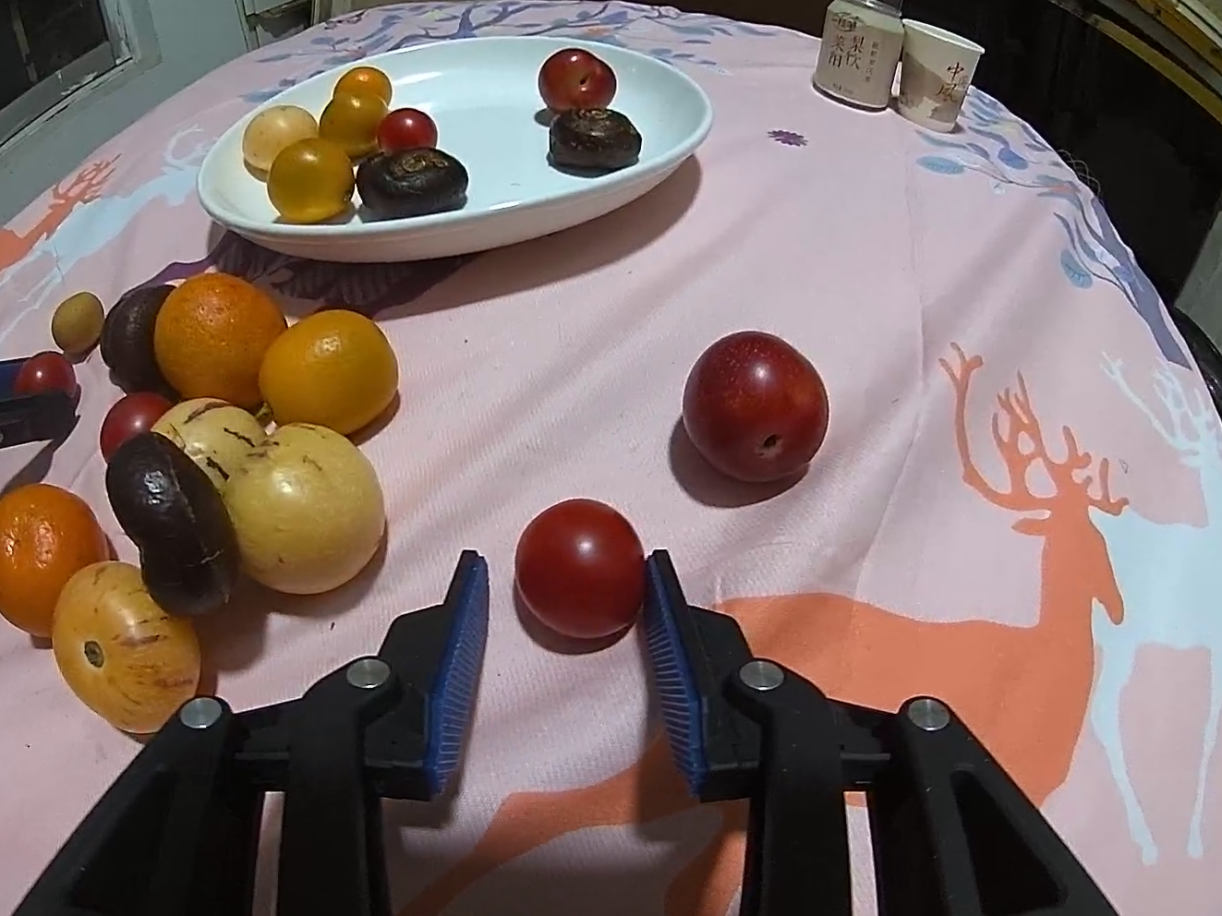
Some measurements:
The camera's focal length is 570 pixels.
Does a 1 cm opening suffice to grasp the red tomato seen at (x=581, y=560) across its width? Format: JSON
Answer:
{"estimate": false}
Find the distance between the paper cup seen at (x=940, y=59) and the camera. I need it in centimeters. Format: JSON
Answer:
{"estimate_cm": 29.8}
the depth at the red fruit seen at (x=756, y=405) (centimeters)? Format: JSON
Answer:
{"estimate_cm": 13.1}
